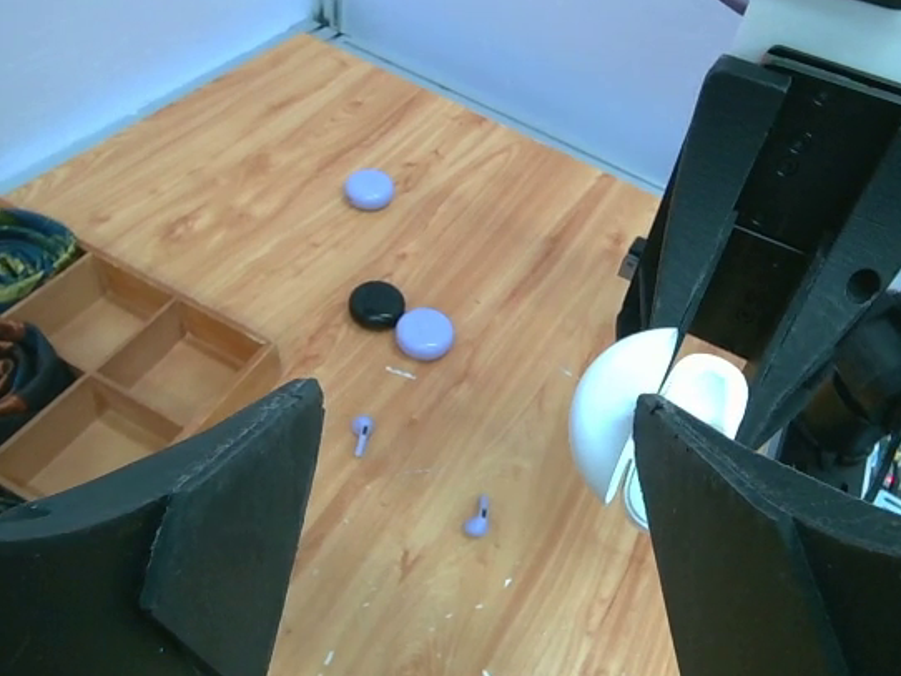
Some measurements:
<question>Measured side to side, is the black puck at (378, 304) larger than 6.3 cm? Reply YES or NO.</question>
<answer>NO.</answer>
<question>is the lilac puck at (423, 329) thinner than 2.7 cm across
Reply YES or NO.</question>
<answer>NO.</answer>
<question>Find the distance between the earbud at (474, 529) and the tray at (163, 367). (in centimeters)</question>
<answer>27.1 cm.</answer>
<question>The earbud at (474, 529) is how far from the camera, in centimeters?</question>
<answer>45.7 cm.</answer>
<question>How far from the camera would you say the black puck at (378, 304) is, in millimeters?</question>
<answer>559 mm.</answer>
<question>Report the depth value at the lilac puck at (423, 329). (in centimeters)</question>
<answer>54.8 cm.</answer>
